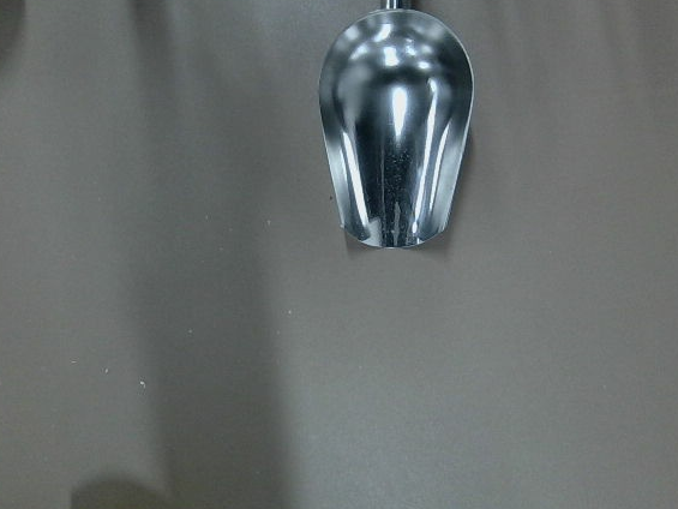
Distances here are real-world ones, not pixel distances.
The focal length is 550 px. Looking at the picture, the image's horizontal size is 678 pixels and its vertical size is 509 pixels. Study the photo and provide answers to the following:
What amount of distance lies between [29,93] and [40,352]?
18.3 centimetres

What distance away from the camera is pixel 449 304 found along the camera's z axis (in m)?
0.378

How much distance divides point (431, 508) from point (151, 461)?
195 mm

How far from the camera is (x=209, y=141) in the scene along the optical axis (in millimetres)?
388

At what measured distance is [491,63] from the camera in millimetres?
378

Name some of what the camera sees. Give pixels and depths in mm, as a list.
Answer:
- metal scoop (396, 131): 351 mm

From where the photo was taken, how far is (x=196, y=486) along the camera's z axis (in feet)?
1.268

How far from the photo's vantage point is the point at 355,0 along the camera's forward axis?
384 millimetres

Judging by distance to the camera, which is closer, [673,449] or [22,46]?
[673,449]

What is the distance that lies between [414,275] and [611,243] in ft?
0.442

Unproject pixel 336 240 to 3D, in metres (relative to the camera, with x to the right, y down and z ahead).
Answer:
(-0.002, -0.010, 0.383)

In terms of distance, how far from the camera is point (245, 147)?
38.7 centimetres

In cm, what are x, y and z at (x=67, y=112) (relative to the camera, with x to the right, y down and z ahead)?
(-19.1, -10.0, 39.4)

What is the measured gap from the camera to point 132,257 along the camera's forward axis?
1.282 ft

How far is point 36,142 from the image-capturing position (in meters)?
0.395

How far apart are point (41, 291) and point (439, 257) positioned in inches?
11.01
